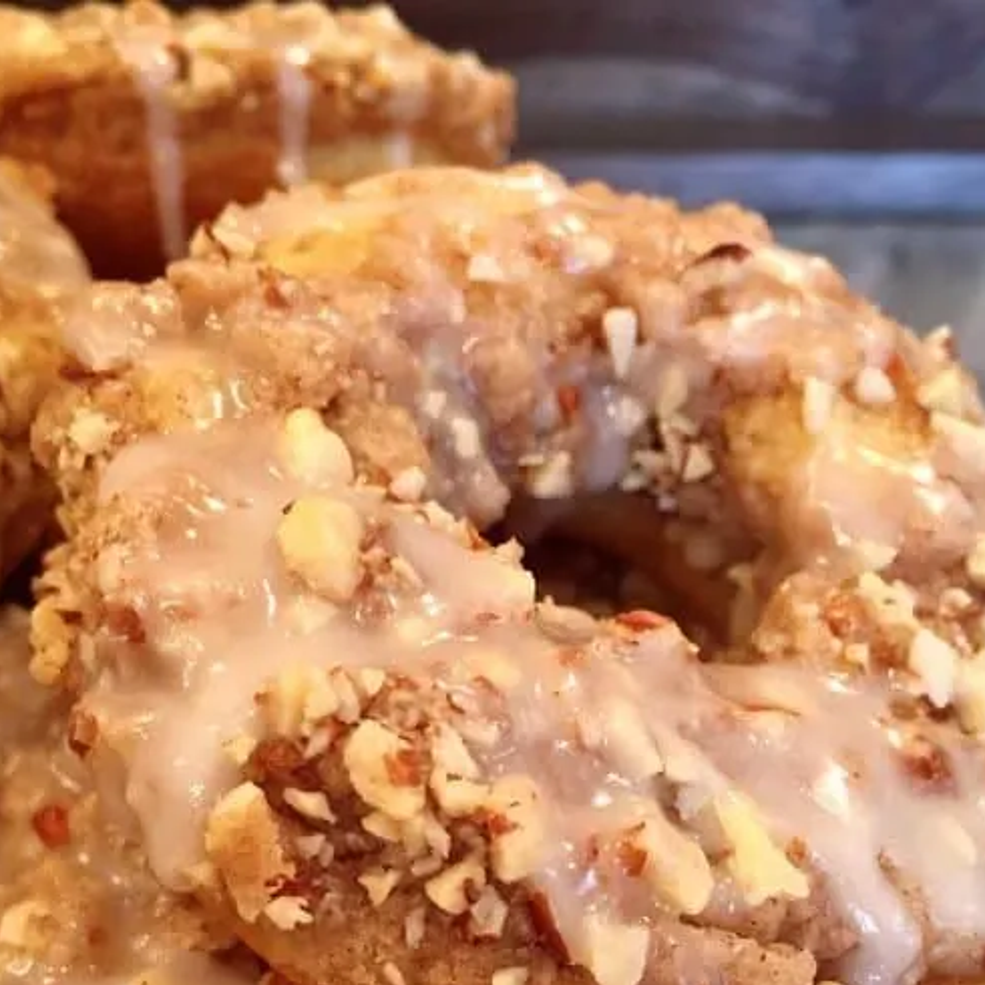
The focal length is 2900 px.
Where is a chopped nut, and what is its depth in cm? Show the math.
Pixel: (248, 849)
Edges: (236, 786), (258, 917)
Span in the image = sqrt((258 - 236)^2 + (917 - 786)^2) = 133 px
Real span ≈ 1.0 cm
Depth = focal length * real span / span in the image = 2900 * 1.0 / 133 = 21.8 cm
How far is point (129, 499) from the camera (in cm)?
23.3
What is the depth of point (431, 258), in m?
0.26
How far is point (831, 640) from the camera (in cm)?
24.8
